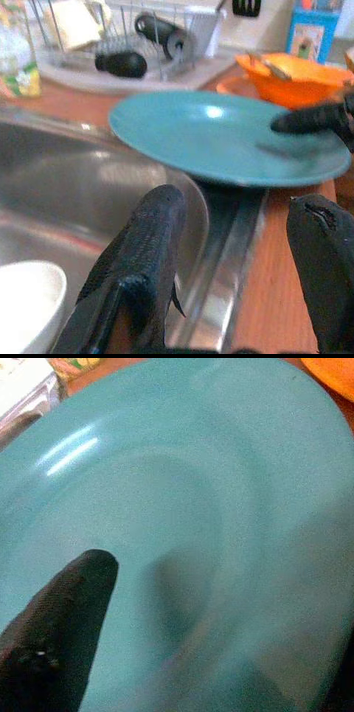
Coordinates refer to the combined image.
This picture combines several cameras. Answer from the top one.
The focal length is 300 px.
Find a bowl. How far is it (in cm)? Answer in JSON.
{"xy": [12, 295], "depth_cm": 31.3}
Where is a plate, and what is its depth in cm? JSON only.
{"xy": [214, 136], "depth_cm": 33.7}
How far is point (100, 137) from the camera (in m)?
0.329
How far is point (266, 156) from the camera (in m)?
0.312
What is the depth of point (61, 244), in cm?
38.8
